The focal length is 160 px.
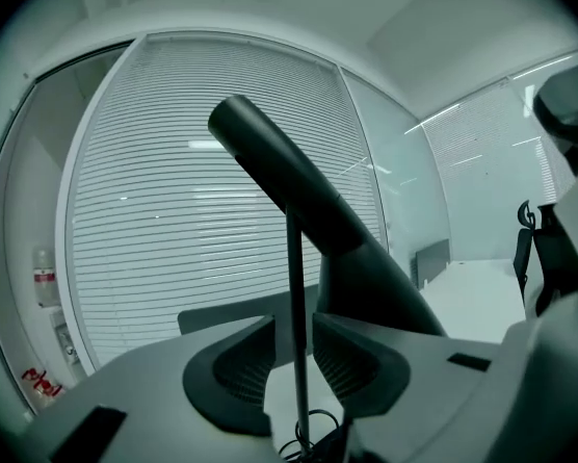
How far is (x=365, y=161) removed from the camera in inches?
28.31

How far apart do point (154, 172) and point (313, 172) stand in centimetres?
49.8

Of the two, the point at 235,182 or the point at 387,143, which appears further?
the point at 387,143

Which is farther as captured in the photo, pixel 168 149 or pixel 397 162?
pixel 397 162

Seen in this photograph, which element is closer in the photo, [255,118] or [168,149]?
[255,118]

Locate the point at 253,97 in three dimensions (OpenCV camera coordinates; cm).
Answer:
(-14.7, -54.4, 52.3)

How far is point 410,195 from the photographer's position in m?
0.86

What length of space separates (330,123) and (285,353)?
38.16 inches

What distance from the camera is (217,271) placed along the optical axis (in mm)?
404

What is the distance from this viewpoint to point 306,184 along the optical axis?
105 mm

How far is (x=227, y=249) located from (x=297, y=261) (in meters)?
0.36

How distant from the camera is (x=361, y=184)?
2.239 feet

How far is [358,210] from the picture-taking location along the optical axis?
64.5cm

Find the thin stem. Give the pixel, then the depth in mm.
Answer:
(297,285), 109 mm

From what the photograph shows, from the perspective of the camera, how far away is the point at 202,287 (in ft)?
1.24

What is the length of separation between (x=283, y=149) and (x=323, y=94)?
0.93 m

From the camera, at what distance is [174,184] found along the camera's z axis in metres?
0.39

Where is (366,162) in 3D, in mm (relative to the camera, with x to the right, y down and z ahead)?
(397, -360, 729)
